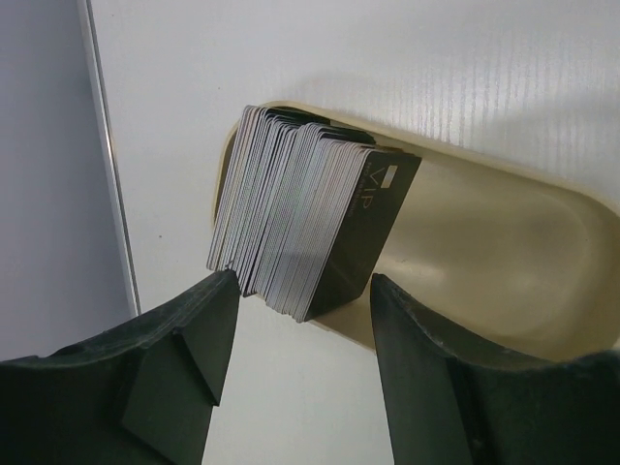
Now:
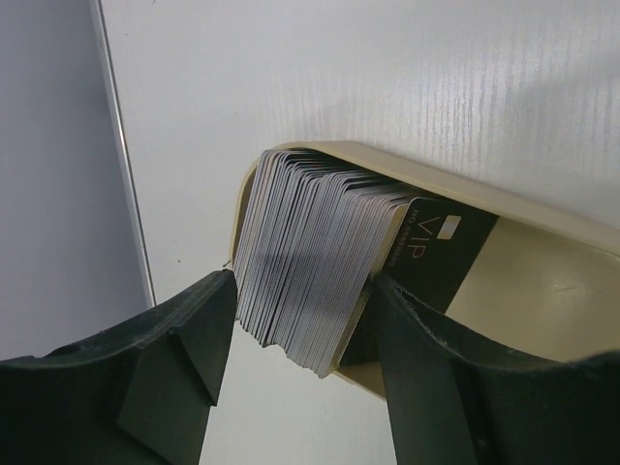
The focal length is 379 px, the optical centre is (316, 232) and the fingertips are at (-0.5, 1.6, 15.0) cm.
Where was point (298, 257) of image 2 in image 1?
[278, 204]
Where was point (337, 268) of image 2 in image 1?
[313, 211]
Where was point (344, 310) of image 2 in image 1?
[319, 253]
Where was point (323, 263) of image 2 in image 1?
[300, 208]
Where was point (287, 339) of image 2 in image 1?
[266, 287]
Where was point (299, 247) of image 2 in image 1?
[278, 194]
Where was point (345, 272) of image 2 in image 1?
[320, 215]
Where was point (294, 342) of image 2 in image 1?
[272, 290]
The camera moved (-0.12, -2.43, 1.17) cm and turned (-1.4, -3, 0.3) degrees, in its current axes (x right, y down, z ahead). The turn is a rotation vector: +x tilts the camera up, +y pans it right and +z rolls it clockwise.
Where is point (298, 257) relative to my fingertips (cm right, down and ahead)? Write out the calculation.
In image 1: (278, 204)
Lens distortion: small
Without the rotation = (278, 204) rotated by (1.4, 3, -0.3) degrees = (298, 195)
Disparity in y = 195 - 257 = -62 px
Pixels from centre = 195 - 232 = -37 px
Depth = (focal length * move down - pixels from centre * move ahead) / disparity = (379 * (-2.43) - (-37) * 1.17) / (-62) = (-920.97 - (-43.29)) / (-62) = -877.68 / (-62) = 14.2 cm
Right of the camera = (x - centre x) * depth / focal length = (298 - 316) * 14.2 / 379 = -0.7 cm
Down from the camera = (y - centre y) * depth / focal length = (257 - 232) * 14.2 / 379 = 0.9 cm
Offset = (right, down, depth) - fingertips = (-0.7, 0.9, 14.2) - (-0.5, 1.6, 15.0) = (-0.2, -0.7, -0.8) cm
If I closed now, would that point be between the fingertips? maybe
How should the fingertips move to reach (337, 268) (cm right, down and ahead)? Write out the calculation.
In image 1: (313, 211)
Lens distortion: small
Without the rotation = (313, 211) rotated by (1.4, 3, -0.3) degrees = (333, 202)
Disparity in y = 202 - 268 = -66 px
Pixels from centre = 202 - 232 = -30 px
Depth = (focal length * move down - pixels from centre * move ahead) / disparity = (379 * (-2.43) - (-30) * 1.17) / (-66) = (-920.97 - (-35.1)) / (-66) = -885.87 / (-66) = 13.4 cm
Right of the camera = (x - centre x) * depth / focal length = (337 - 316) * 13.4 / 379 = 0.7 cm
Down from the camera = (y - centre y) * depth / focal length = (268 - 232) * 13.4 / 379 = 1.3 cm
Offset = (right, down, depth) - fingertips = (0.7, 1.3, 13.4) - (-0.5, 1.6, 15.0) = (1.2, -0.3, -1.6) cm
If I closed now, would that point be between the fingertips? maybe
